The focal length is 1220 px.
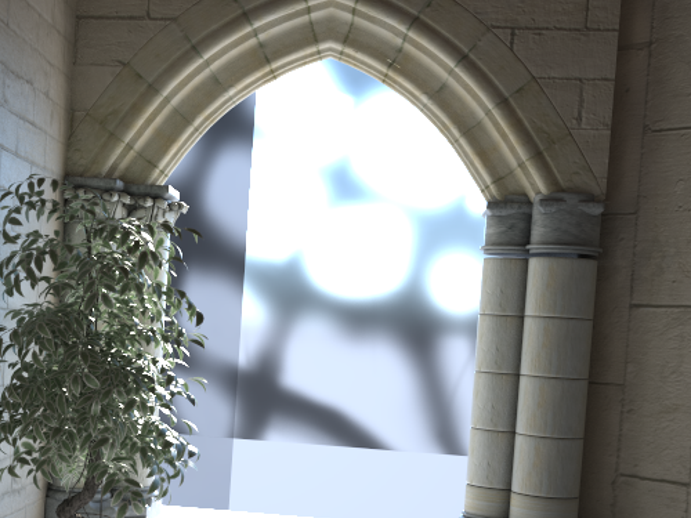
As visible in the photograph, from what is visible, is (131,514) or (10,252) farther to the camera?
(131,514)

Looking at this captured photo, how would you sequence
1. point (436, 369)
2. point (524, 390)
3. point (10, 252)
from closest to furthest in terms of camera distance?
1. point (10, 252)
2. point (524, 390)
3. point (436, 369)

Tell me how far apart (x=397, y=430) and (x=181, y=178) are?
1827 mm

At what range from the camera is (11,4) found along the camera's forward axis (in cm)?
414

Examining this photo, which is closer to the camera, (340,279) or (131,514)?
(131,514)

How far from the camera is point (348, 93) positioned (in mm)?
6825

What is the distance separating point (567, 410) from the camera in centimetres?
480

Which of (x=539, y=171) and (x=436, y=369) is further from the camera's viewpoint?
(x=436, y=369)

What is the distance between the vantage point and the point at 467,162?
5.11 meters

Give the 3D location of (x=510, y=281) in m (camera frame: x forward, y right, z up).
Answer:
(5.00, 0.65, -0.09)

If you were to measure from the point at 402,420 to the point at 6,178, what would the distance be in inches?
124

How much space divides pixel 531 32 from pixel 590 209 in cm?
72

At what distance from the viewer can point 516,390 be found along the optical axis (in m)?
4.97

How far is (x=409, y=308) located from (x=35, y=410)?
3.33 m

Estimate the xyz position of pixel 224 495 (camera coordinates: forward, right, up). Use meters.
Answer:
(10.90, -1.09, -2.13)

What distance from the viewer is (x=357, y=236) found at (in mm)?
6769

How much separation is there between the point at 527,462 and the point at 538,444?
9cm

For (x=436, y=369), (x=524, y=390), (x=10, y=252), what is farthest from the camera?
(x=436, y=369)

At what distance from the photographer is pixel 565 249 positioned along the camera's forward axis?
4.83 m

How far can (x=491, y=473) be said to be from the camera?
4.95 meters

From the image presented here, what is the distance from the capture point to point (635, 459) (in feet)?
16.1

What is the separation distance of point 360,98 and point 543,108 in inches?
80.9

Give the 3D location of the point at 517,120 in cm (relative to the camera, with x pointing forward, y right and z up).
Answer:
(491, 66, 53)
